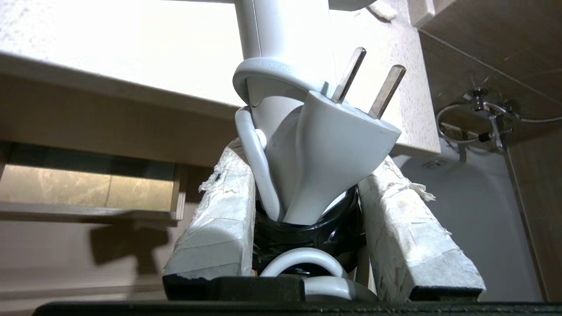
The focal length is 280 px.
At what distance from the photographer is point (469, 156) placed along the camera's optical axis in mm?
935

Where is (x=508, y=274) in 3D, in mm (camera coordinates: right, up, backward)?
(757, -386, -933)

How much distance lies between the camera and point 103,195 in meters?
0.716

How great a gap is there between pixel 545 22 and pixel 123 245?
40.26 inches

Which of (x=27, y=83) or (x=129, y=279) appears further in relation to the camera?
(x=129, y=279)

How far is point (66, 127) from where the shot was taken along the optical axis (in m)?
0.435

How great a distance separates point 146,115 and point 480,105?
2.634 feet

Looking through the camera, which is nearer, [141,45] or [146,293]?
[141,45]

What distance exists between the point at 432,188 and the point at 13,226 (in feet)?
3.603

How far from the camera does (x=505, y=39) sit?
56.9 cm

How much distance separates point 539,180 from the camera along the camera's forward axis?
976 millimetres

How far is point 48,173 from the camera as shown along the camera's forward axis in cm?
67.6

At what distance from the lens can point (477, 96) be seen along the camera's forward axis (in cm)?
74.4

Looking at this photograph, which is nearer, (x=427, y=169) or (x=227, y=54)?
(x=227, y=54)

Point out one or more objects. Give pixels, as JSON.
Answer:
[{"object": "hair dryer", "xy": [285, 145]}]

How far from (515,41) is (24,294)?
1.145 m

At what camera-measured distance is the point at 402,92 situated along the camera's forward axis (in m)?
0.467

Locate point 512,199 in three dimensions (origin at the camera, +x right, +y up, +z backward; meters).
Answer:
(0.831, -0.148, -1.005)
